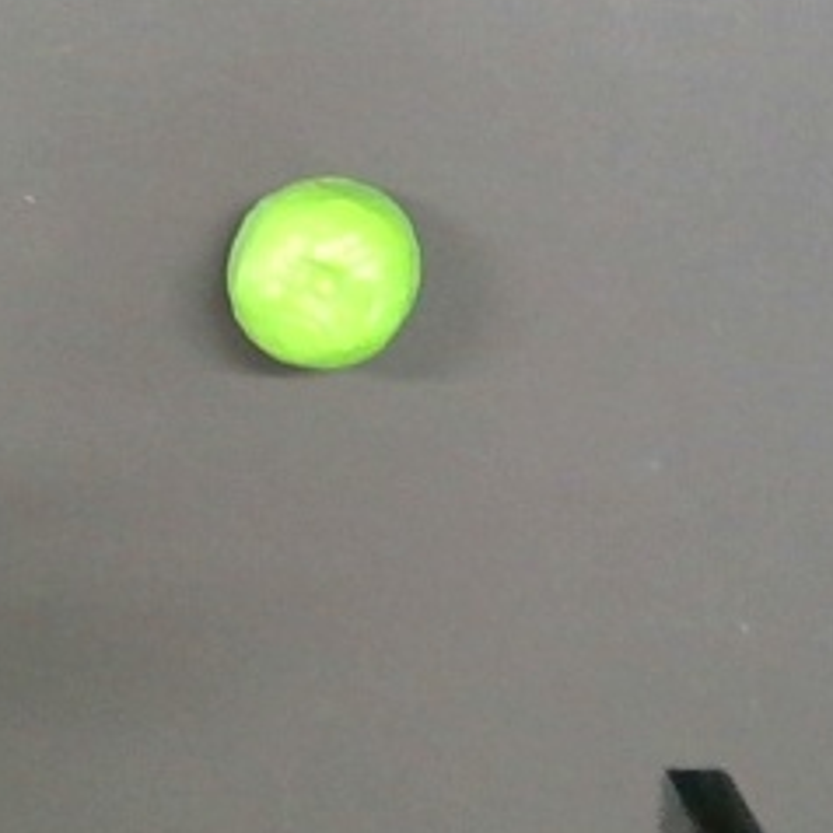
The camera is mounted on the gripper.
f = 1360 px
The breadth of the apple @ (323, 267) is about 0.075 m.
